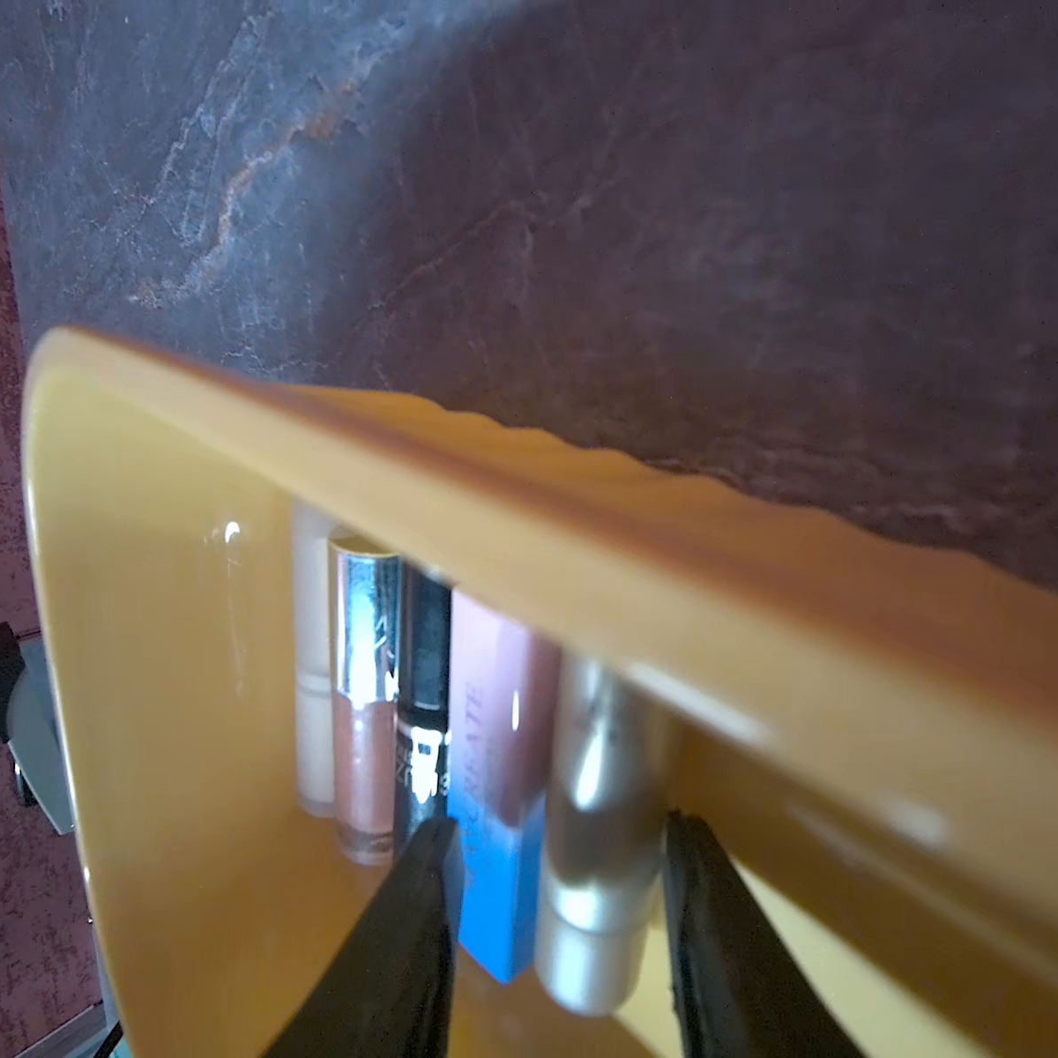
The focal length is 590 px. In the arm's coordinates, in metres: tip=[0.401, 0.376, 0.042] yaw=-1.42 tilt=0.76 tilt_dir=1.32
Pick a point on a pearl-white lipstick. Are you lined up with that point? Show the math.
Pearl-white lipstick: pixel (593, 824)
Going straight down, the gripper lands at: (561, 853)
Gap right in the image ~ 0.006 m
Gap up in the image ~ 0.007 m
Image right, in the arm's axes = (cos(yaw), sin(yaw)) = (cos(-1.42), sin(-1.42)) = (0.150, -0.989)
Image up, in the arm's axes = (-sin(yaw), cos(yaw)) = (0.989, 0.150)
Move = gap right * image right + gap up * image up = 0.006 * (0.150, -0.989) + 0.007 * (0.989, 0.150) = (0.008, -0.005) m
Target = tip + move = (0.401, 0.376) + (0.008, -0.005) = (0.409, 0.371) m
Length of the move = sqrt(0.008**2 + (-0.005)**2) = 0.009 m
Lined up (within 0.02 m)? 0.009 < 0.02, so yes
